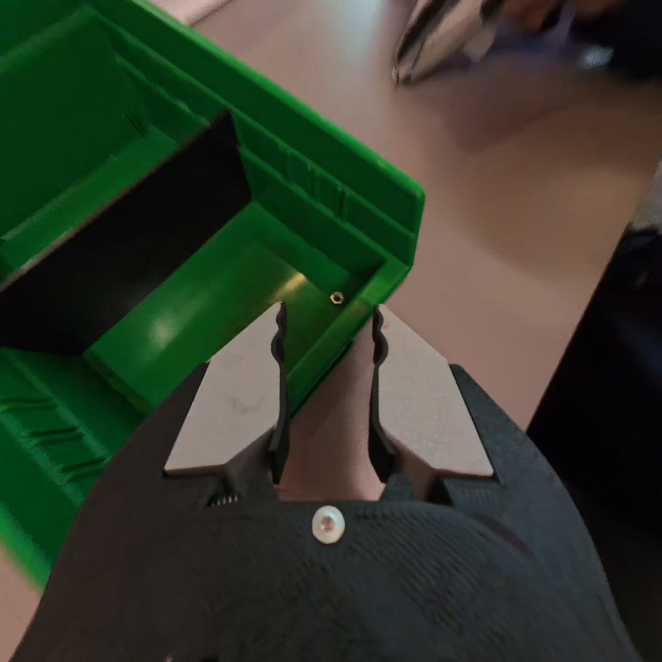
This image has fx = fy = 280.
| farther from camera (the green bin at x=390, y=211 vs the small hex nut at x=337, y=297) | the small hex nut |
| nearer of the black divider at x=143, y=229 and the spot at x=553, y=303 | the black divider at x=143, y=229 |
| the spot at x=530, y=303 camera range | 230mm |
